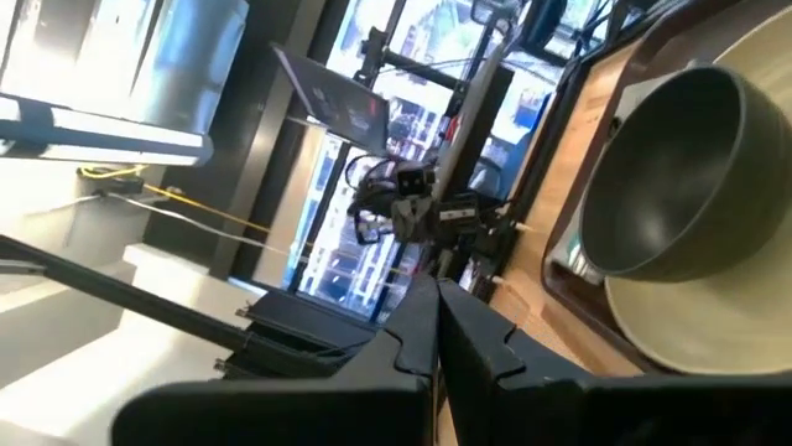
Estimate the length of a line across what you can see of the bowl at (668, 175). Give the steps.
True span ≈ 13.0 cm
Edges: (615, 134), (764, 243)
Span in the image = √((764 - 615)² + (243 - 134)²) = 185 px
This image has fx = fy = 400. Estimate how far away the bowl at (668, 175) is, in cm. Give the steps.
Depth = focal length · true span / span in the image = 400 · 13.0 / 185 = 28.1 cm
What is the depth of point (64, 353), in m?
2.864
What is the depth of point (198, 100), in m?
3.250
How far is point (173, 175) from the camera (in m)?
3.533
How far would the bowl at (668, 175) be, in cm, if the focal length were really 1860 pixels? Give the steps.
Depth = focal length · true span / span in the image = 1860 · 13.0 / 185 = 130.7 cm
